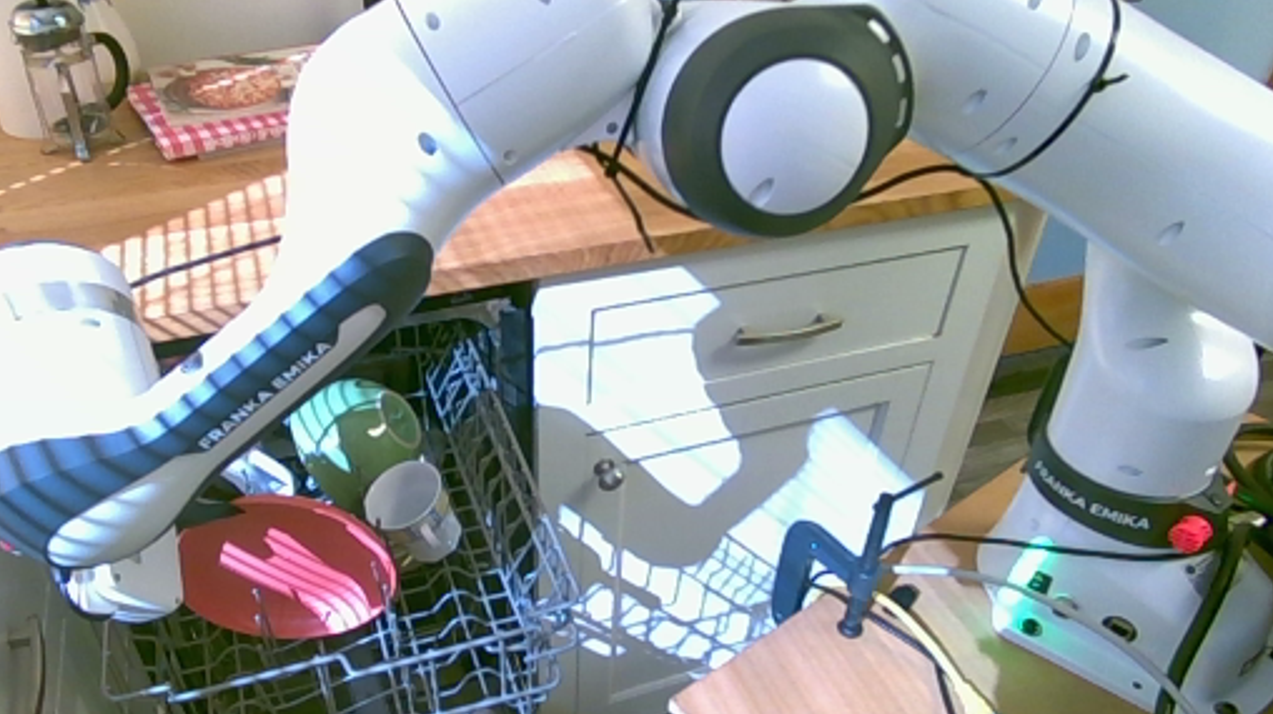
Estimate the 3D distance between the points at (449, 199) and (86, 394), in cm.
20.3
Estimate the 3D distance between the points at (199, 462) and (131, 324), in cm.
10.1
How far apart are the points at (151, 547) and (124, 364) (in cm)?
20.1
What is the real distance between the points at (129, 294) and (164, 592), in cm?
22.1
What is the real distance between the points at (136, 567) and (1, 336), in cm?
21.0
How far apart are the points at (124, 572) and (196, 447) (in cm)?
20.8
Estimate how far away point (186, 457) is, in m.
0.478
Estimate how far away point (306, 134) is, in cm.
45.6
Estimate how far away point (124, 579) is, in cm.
63.3
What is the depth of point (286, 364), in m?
0.463
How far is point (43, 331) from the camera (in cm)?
49.4
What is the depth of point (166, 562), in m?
0.677
